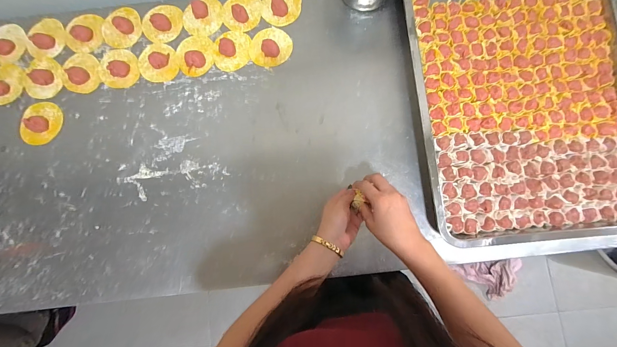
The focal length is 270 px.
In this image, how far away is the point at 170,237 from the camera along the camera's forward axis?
20.23 inches

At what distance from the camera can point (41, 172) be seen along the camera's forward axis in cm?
52.6

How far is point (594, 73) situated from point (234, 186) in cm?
70.6

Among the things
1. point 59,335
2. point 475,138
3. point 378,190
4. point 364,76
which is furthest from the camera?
point 59,335

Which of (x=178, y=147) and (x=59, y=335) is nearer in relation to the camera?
(x=178, y=147)

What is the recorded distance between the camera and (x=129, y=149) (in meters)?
0.533

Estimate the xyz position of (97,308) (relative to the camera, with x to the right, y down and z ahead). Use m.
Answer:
(-1.071, 0.688, 1.362)

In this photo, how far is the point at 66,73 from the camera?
547mm

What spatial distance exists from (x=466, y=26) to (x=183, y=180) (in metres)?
0.621

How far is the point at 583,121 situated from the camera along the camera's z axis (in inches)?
19.09

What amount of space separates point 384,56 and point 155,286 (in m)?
0.631

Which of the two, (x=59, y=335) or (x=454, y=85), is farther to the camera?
(x=59, y=335)

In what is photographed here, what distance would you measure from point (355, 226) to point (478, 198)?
0.226 meters

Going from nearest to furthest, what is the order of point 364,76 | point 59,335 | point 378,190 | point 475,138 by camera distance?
point 378,190, point 475,138, point 364,76, point 59,335

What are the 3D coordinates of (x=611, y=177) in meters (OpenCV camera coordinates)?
(0.534, 0.007, 0.471)

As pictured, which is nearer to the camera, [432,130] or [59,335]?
[432,130]

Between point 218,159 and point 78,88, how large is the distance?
0.323m

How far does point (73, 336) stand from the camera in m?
1.281

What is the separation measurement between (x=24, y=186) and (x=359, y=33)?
0.728 m

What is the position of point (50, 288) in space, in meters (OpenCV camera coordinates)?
(-0.488, 0.216, 0.506)

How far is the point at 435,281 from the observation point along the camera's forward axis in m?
0.345

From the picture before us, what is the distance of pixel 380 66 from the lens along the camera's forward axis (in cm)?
54.5

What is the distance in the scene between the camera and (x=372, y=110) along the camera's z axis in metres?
0.531
